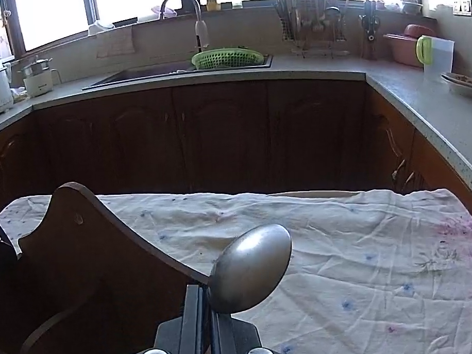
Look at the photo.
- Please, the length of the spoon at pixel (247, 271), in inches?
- 1.5 in or so.
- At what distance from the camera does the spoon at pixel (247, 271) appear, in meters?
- Close to 0.105 m.
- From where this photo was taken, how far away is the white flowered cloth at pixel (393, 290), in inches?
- It's about 10.6 in away.
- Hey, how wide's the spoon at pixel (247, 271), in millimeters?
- I'd put it at 23 mm.
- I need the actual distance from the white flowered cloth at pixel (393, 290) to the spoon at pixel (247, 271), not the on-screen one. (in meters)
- The distance is about 0.248 m.
